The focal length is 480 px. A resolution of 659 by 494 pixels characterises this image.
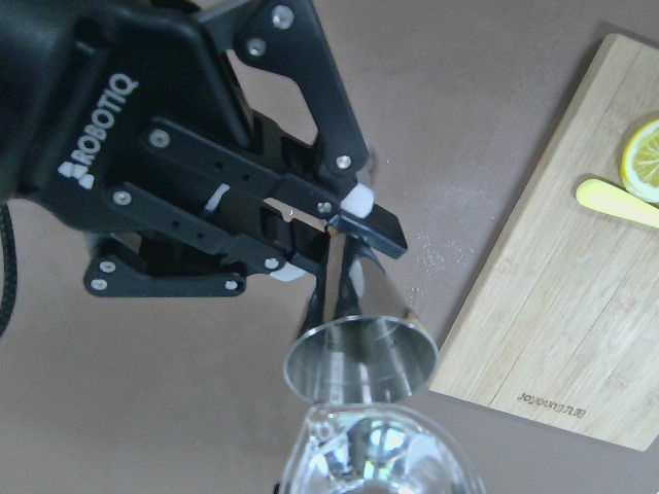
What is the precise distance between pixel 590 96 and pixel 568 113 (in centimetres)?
1.8

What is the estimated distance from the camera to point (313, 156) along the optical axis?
17.2 centimetres

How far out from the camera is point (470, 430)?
1.634ft

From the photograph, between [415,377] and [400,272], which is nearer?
[415,377]

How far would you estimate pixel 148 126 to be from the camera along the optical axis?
13.7cm

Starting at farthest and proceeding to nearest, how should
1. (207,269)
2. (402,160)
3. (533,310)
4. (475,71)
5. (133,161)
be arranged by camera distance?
1. (533,310)
2. (402,160)
3. (475,71)
4. (207,269)
5. (133,161)

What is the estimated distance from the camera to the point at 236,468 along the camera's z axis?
526 mm

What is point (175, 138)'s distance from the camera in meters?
0.140

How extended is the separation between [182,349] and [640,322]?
422mm

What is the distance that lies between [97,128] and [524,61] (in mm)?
317

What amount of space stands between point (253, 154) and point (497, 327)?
1.121ft

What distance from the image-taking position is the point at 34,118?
12.2 centimetres

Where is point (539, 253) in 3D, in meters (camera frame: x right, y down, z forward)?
(0.173, 0.007, 0.396)

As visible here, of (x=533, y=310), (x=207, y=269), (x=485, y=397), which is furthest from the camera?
(x=485, y=397)

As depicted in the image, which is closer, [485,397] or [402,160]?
[402,160]

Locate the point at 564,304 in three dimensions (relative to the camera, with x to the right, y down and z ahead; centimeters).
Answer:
(20.4, 5.1, 41.5)

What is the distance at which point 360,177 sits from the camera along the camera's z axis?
0.570 feet

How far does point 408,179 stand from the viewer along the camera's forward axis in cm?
39.0

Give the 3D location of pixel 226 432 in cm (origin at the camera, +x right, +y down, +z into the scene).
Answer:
(-11.1, 19.9, 50.6)

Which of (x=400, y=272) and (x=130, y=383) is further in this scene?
(x=130, y=383)

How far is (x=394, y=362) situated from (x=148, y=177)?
0.103 metres

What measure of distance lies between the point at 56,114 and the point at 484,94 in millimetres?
311

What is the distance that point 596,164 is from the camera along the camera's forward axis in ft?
1.194
